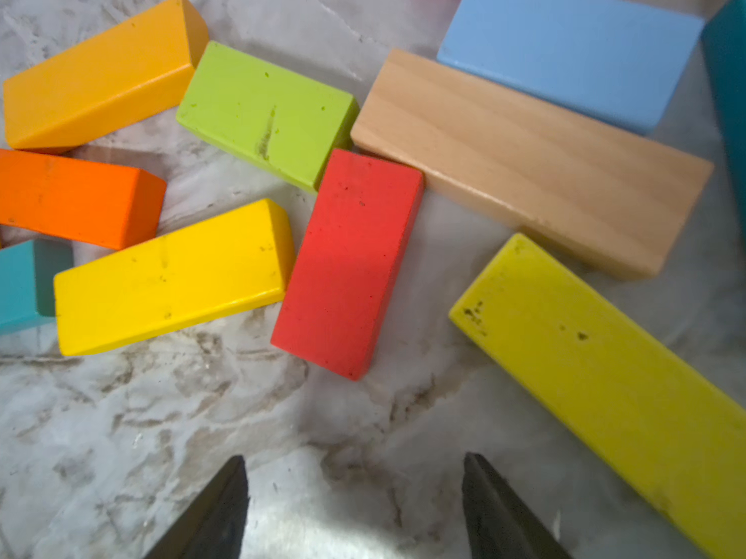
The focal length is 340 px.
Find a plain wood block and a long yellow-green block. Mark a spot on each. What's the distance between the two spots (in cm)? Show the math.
Plain wood block: pixel (529, 158), depth ≈ 9.1 cm
Long yellow-green block: pixel (638, 398), depth ≈ 8.1 cm
Offset across the image ≈ 6.1 cm
Depth offset = 9.1 − 8.1 = 1.0 cm
Straight-line distance = √(offset across the image² + depth offset²) = √(6.1² + 1.0²) = 6.2 cm
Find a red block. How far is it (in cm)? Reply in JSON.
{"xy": [349, 262], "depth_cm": 10.0}
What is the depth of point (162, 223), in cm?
13.4
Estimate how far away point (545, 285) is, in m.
0.087
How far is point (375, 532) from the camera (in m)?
0.106
